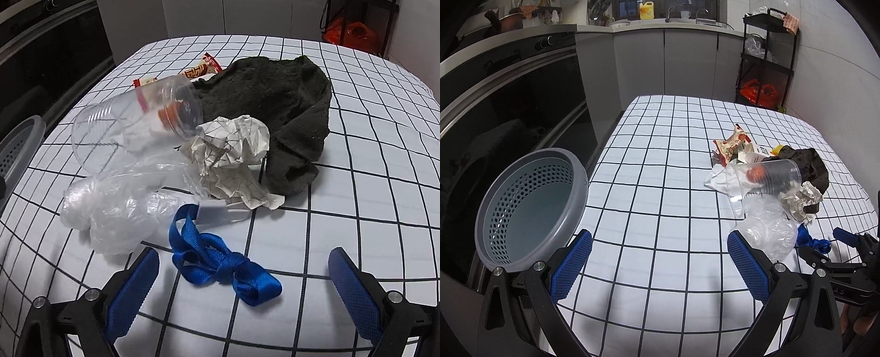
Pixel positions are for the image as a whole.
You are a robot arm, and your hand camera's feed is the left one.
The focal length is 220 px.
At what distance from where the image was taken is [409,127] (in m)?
0.19

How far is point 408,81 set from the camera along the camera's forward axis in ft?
0.91

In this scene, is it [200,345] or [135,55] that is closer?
[200,345]

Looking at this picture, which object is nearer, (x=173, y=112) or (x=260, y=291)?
(x=260, y=291)

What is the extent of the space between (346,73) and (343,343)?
374 millimetres

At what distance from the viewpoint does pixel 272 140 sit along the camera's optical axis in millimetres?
149

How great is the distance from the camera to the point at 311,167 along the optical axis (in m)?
0.14

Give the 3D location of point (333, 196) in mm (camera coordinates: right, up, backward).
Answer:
(86, -12, -147)

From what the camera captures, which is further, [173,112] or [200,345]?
[173,112]

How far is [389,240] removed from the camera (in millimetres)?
116

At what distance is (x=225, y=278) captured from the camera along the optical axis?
0.12 m

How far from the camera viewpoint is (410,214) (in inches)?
4.90

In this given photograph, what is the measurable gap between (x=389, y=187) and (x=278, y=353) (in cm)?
15.8

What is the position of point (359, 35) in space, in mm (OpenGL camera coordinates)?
(495, 558, -539)

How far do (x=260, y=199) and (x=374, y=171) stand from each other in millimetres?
113

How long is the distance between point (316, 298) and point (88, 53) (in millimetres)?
926

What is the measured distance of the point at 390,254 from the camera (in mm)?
110
